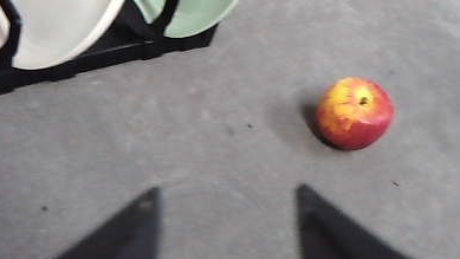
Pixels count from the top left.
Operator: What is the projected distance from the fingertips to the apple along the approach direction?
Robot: About 0.392 m
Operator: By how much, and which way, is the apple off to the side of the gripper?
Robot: Right 0.125 m
